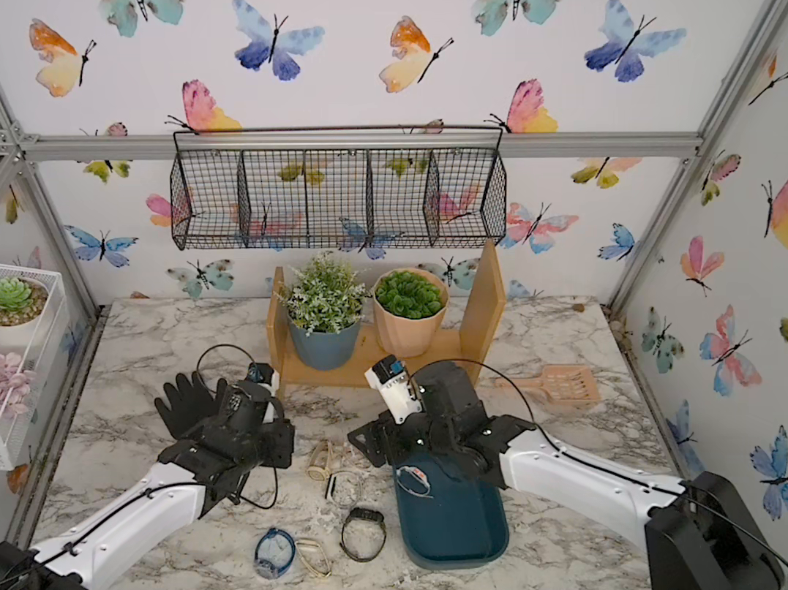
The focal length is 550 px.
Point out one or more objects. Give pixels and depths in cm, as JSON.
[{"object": "black digital watch", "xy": [366, 512], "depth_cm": 87.4}, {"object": "blue round watch", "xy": [275, 549], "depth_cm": 89.0}, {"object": "succulent in white pot", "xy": [8, 310], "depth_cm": 72.6}, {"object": "dark teal storage box", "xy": [470, 530], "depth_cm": 90.4}, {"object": "aluminium frame post", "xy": [18, 159], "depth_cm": 94.7}, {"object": "black and yellow work glove", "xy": [186, 406], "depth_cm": 105.4}]
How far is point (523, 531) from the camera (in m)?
0.912
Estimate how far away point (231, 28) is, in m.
0.834
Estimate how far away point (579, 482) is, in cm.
54.2
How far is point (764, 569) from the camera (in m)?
0.474
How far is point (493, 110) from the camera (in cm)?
94.7
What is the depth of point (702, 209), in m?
0.996
